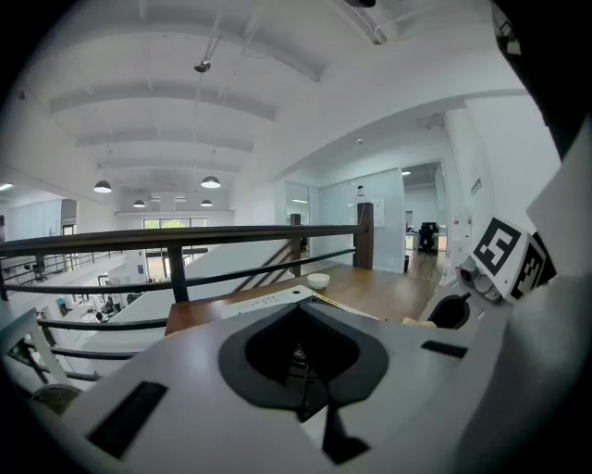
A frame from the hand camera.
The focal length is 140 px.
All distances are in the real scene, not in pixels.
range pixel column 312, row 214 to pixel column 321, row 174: 133 cm.
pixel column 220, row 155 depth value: 378 cm.
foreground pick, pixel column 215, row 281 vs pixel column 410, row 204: Pixel column 215, row 281.
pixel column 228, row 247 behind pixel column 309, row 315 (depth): 190 cm.
